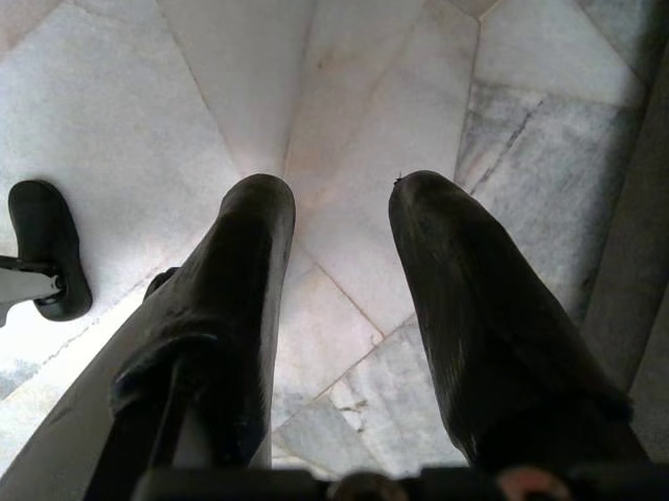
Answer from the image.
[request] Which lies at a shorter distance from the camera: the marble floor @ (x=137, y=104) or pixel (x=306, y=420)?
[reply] The marble floor @ (x=137, y=104).
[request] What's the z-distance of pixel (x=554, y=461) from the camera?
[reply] Around 63mm.
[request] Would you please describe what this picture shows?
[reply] Two dark gripper fingers point out over a pale, marble-like tiled floor, with a black rounded object attached to a light-coloured part at the left edge.
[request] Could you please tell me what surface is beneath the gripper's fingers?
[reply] A pale stone-tiled floor
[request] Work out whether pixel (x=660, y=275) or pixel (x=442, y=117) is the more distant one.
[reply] Pixel (x=442, y=117).
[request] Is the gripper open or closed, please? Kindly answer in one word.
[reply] Open
